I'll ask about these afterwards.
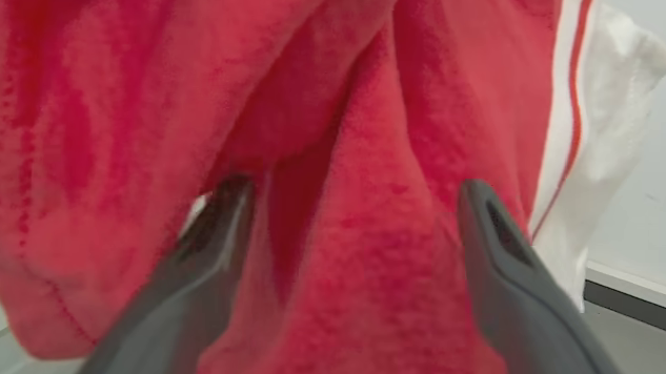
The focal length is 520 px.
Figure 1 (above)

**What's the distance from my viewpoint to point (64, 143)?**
About 0.096 m.

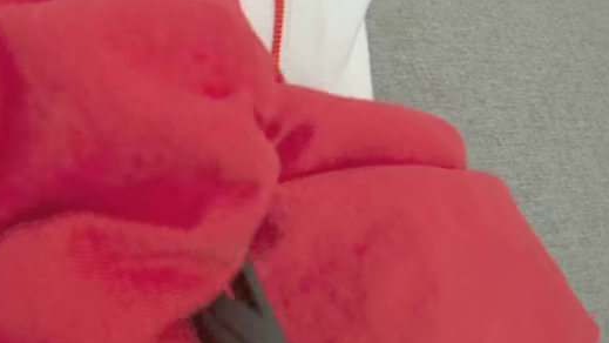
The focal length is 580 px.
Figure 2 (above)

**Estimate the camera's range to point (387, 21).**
About 0.202 m.

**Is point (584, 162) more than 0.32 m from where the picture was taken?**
No.

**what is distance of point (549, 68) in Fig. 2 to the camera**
About 0.232 m.

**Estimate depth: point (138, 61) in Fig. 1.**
About 0.096 m.

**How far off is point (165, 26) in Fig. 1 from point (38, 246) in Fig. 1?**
About 0.047 m.

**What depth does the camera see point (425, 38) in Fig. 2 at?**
About 0.208 m.

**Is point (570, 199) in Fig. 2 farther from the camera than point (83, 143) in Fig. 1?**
Yes.

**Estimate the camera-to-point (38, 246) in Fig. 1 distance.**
About 0.098 m.

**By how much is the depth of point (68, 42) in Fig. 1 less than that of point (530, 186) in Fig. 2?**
0.104 m.

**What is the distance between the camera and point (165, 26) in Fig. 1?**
About 0.094 m.

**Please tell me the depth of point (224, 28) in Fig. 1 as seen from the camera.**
About 0.082 m.

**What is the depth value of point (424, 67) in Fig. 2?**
About 0.201 m.

